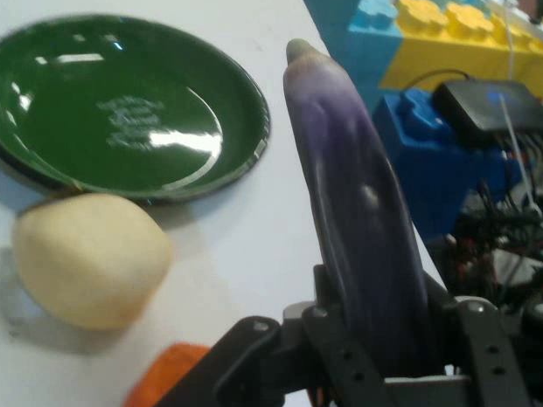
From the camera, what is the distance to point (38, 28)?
439 mm

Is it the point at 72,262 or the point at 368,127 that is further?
the point at 72,262

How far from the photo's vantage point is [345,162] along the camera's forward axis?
158 millimetres

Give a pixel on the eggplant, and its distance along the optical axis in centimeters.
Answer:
[361, 224], 15.5 centimeters

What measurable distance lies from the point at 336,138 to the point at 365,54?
112.0cm

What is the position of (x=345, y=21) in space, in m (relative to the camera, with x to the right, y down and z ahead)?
(0.160, -0.393, 1.147)

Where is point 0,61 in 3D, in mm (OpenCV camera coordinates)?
(-206, -108, 408)

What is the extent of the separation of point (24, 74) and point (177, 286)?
0.719 feet

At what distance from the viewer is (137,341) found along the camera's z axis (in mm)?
320

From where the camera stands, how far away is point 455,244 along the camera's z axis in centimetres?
77.6

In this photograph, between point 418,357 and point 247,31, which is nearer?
point 418,357

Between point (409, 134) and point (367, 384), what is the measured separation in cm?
93.3

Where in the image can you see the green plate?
(125, 118)

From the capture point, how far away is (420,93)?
1.032m

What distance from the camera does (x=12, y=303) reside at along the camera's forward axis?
31.3 centimetres

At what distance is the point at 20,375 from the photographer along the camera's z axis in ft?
0.944

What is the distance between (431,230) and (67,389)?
37.77 inches

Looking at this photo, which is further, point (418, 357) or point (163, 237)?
point (163, 237)

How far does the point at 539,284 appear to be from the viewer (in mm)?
637
